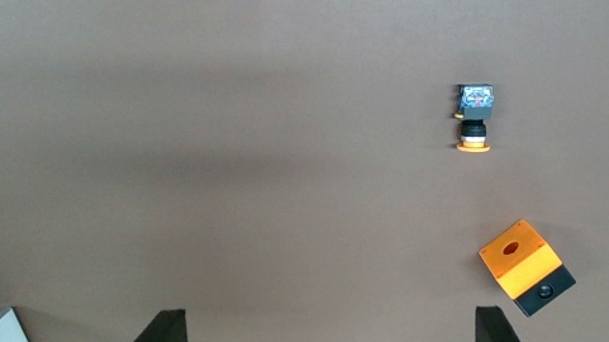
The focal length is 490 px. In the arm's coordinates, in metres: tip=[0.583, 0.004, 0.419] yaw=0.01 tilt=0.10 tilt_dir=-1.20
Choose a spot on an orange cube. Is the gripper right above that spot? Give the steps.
Orange cube: at (526, 265)
Going straight down, the gripper lands at: (338, 114)
Error right in the picture ≈ 0.210 m
Error up in the picture ≈ -0.165 m
Picture right, in the arm's axes = (cos(yaw), sin(yaw)) = (cos(0.01), sin(0.01)) = (1.000, 0.010)
Picture up, in the arm's axes = (-sin(yaw), cos(yaw)) = (-0.010, 1.000)
Move = error right × picture right + error up × picture up = 0.210 × (1.000, 0.010) + (-0.165) × (-0.010, 1.000) = (0.212, -0.163) m
New position = tip + move = (0.583, 0.004) + (0.212, -0.163) = (0.795, -0.159) m
Distance to move = √(0.212² + (-0.163)²) = 0.267 m
Lined up (within 0.02 m)? 0.267 ≥ 0.02, so no
